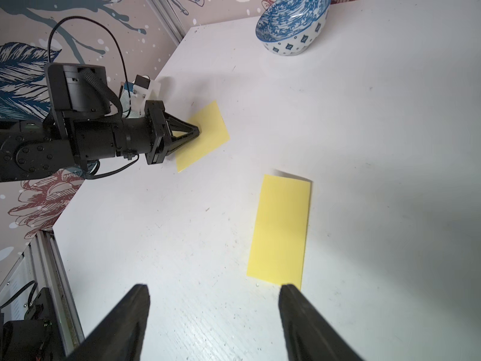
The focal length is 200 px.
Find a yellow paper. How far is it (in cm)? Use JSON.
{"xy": [278, 243], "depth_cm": 23.9}
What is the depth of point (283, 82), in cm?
35.4
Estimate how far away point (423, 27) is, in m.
0.270
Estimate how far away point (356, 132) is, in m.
0.258
